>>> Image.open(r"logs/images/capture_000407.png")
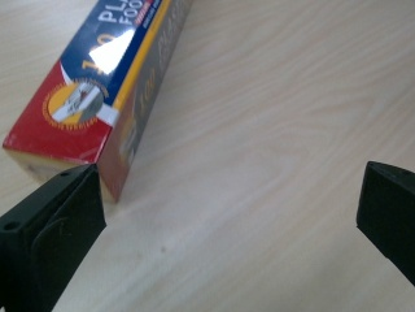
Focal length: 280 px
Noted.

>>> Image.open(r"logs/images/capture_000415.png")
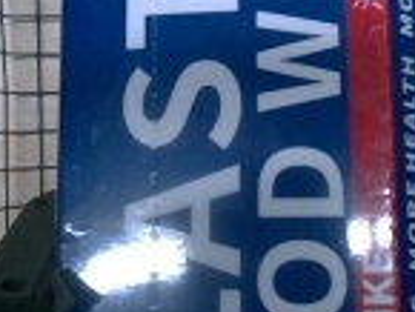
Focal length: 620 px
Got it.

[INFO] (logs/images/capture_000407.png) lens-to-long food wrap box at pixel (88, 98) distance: 158 mm
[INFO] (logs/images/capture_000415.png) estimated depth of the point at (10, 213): 223 mm
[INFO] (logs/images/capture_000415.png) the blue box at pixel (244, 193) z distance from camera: 71 mm
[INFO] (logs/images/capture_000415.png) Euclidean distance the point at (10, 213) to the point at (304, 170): 174 mm
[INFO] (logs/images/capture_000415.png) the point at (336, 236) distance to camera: 70 mm
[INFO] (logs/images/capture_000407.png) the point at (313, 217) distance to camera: 195 mm
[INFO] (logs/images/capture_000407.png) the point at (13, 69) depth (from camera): 231 mm
